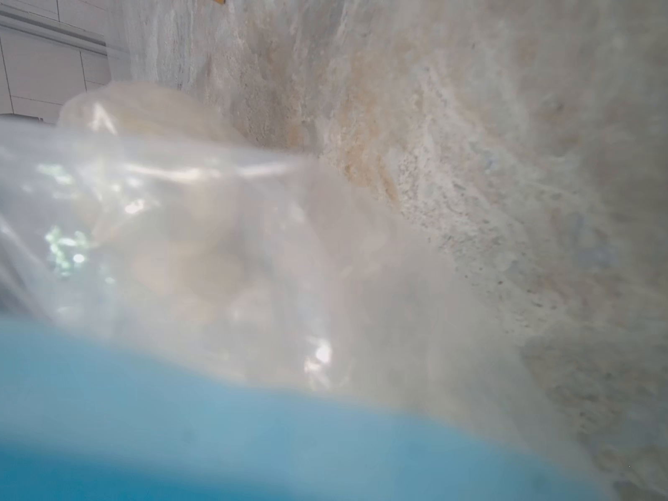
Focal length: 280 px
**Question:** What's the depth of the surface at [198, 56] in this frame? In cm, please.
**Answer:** 25.2 cm

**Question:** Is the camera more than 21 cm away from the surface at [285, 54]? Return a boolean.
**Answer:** false

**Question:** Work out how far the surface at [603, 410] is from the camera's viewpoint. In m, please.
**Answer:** 0.070 m

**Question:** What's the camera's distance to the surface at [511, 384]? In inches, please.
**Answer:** 3.4 in

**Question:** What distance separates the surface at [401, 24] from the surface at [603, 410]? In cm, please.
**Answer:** 13.0 cm

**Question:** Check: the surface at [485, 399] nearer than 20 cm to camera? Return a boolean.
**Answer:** true

